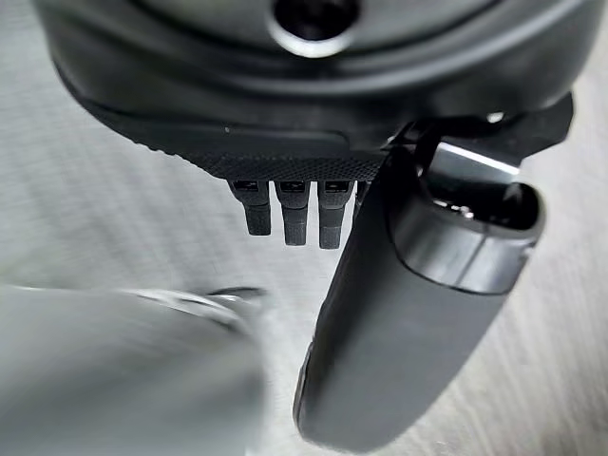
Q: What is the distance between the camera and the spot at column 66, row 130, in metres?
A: Its depth is about 0.451 m.
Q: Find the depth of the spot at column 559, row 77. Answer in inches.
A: The spot at column 559, row 77 sits about 1.8 in away.
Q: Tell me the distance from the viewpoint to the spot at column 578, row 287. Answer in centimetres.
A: Maybe 81.1 cm.
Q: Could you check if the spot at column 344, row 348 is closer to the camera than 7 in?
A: Yes
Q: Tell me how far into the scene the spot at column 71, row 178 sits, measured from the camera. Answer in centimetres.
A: 45.9 cm, roughly.
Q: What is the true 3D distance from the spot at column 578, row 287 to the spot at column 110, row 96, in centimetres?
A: That's roughly 109.5 cm.
